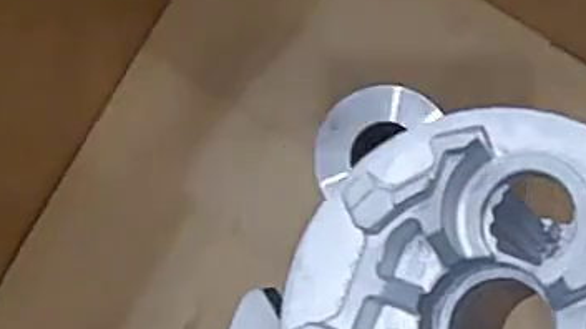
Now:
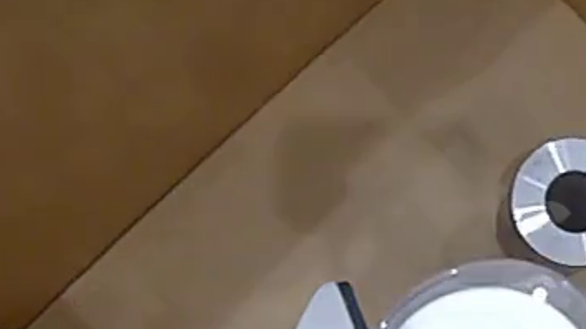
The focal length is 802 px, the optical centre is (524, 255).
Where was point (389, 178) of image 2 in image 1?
[240, 176]
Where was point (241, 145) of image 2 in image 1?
[85, 179]
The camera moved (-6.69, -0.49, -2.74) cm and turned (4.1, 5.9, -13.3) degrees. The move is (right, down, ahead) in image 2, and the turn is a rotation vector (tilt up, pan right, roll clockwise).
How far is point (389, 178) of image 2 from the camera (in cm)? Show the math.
Match in image 1: (240, 176)
Lens distortion: small
Without the rotation = (240, 176) rotated by (-4.1, -5.9, 13.3) degrees = (167, 156)
Shift in x = 167 − 389 = -222 px
Pixels from centre = 167 − 524 = -357 px
Depth = (focal length × move right − pixels from centre × move ahead) ÷ shift = (802 × (-6.69) − (-357) × (-2.74)) ÷ (-222) = (-5365.38 − 978.18) ÷ (-222) = -6343.56 ÷ (-222) = 28.6 cm
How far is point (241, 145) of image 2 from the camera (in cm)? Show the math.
Match in image 1: (85, 179)
Lens distortion: small
Without the rotation = (85, 179) rotated by (-4.1, -5.9, 13.3) degrees = (1, 119)
Shift in x = 1 − 241 = -240 px
Pixels from centre = 1 − 524 = -523 px
Depth = (focal length × move right − pixels from centre × move ahead) ÷ shift = (802 × (-6.69) − (-523) × (-2.74)) ÷ (-240) = (-5365.38 − 1433.02) ÷ (-240) = -6798.4 ÷ (-240) = 28.3 cm
